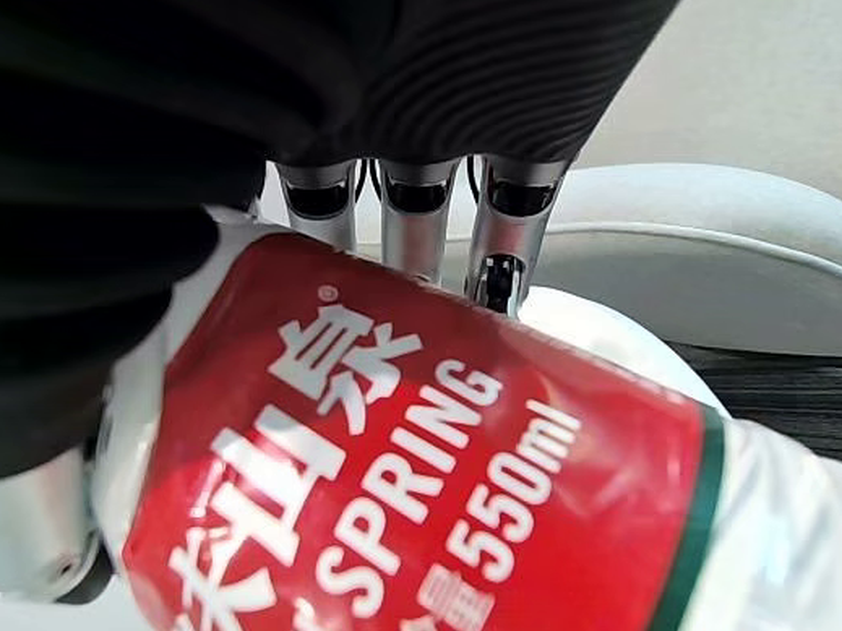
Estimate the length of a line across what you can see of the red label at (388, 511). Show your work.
Real size ≈ 7.0 cm
Endpoints: (162, 428), (655, 610)
Size in the image = √((655 − 162)² + (610 − 428)²) = 526 px
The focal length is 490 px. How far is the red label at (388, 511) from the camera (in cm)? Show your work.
Distance from the camera = focal length × real size / size in the image = 490 × 7.0 / 526 = 6.5 cm
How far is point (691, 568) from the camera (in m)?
0.061
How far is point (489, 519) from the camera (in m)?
0.064
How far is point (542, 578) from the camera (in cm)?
6.1
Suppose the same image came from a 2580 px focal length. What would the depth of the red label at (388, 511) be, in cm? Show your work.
Distance from the camera = focal length × real size / size in the image = 2580 × 7.0 / 526 = 34.3 cm
